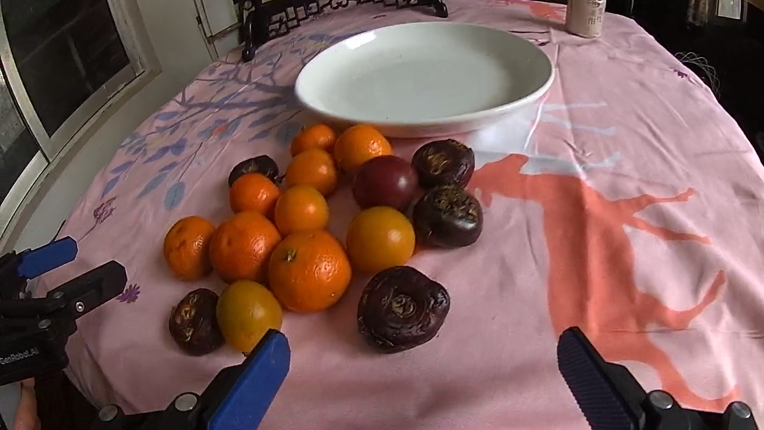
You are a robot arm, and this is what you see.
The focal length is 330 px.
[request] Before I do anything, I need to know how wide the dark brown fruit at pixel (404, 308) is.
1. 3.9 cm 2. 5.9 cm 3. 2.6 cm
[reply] 1.
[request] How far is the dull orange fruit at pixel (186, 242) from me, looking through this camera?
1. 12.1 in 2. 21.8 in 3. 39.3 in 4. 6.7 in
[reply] 4.
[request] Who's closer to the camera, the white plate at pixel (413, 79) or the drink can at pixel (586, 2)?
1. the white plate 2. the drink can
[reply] 1.
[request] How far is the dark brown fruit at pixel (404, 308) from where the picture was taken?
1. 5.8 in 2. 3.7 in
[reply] 1.
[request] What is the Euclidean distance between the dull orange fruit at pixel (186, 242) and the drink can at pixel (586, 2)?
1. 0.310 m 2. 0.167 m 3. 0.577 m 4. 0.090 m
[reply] 3.
